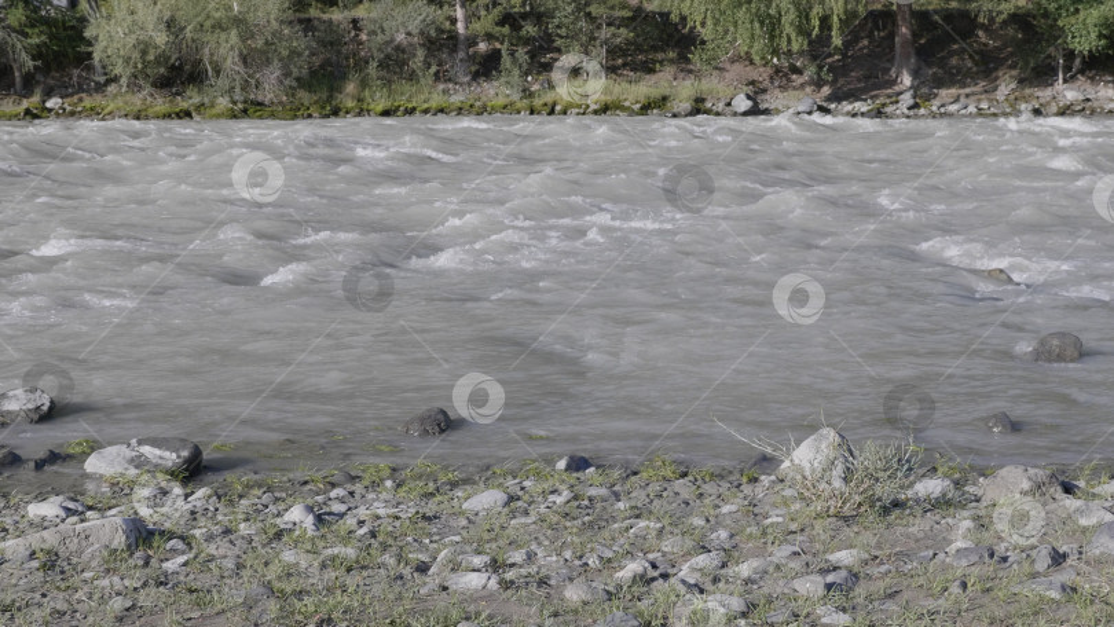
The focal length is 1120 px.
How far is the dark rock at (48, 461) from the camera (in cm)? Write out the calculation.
Opposite edges: (29, 467), (67, 453)
Real size ≈ 27.4 cm
Size in the image = √((67 − 29)² + (467 − 453)²) = 40 px
Distance = focal length × real size / size in the image = 1120 × 27.4 / 40 = 767.2 cm
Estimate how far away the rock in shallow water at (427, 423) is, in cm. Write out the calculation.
Opposite edges: (402, 427), (453, 423)
Real size ≈ 38.2 cm
Size in the image = √((453 − 402)² + (427 − 423)²) = 51 px
Distance = focal length × real size / size in the image = 1120 × 38.2 / 51 = 838.9 cm
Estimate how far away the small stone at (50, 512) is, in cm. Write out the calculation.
Opposite edges: (26, 509), (69, 513)
Real size ≈ 24.1 cm
Size in the image = √((69 − 26)² + (513 − 509)²) = 43 px
Distance = focal length × real size / size in the image = 1120 × 24.1 / 43 = 627.7 cm
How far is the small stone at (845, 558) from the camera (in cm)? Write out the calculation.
Opposite edges: (826, 560), (869, 556)
Real size ≈ 20.5 cm
Size in the image = √((869 − 826)² + (560 − 556)²) = 43 px
Distance = focal length × real size / size in the image = 1120 × 20.5 / 43 = 534.0 cm
